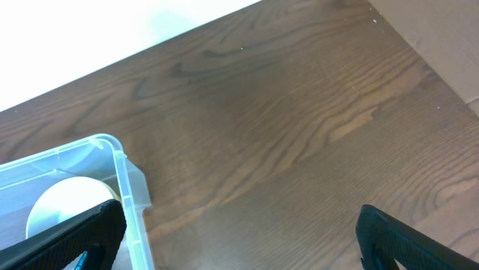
(1) Forward distance along the approach axis, fingertips to the container at (x=90, y=157) (m)?
Solution: Estimated 0.206 metres.
(2) Side offset from my fingertips to the container at (x=90, y=157) (m)?
Solution: It's 0.197 metres to the left.
